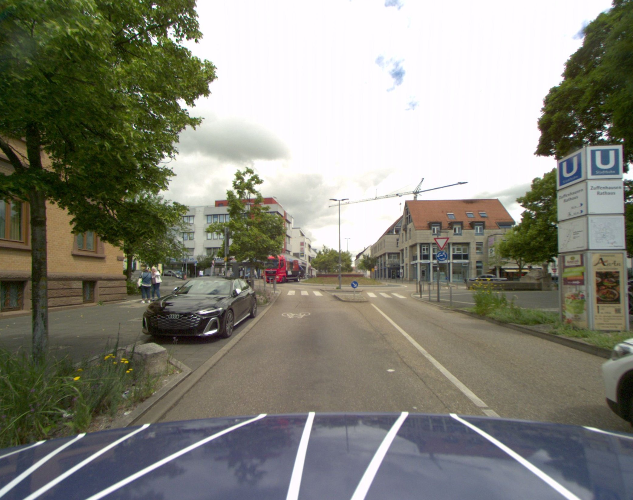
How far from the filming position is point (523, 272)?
1683 inches

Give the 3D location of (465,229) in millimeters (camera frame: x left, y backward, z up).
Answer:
(-26679, -50101, 3525)

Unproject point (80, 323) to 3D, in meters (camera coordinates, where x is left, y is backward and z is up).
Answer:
(7.30, -8.25, -2.28)

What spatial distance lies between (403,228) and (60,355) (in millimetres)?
58114

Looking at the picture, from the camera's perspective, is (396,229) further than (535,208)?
Yes

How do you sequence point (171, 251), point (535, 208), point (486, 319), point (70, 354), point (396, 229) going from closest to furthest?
point (70, 354), point (486, 319), point (171, 251), point (535, 208), point (396, 229)

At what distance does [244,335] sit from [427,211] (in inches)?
2127

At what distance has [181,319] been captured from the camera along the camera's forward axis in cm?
561

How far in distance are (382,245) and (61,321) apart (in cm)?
6959

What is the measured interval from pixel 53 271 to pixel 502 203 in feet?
215

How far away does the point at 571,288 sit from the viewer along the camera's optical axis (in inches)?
248

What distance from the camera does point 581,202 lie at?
613cm

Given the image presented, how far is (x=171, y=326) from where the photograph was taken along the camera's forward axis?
557cm

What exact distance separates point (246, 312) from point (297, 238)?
70.4 m

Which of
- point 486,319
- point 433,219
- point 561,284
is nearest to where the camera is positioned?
point 561,284

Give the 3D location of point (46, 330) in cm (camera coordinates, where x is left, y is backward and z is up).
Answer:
(733, -719, -219)

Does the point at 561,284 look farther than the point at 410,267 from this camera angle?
No

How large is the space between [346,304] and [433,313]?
14.9 feet

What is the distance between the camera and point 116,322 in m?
8.57

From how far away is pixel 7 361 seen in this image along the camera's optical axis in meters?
4.81

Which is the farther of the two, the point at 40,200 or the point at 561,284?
the point at 561,284

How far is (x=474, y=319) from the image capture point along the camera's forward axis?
30.6ft

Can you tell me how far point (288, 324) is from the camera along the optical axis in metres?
8.96
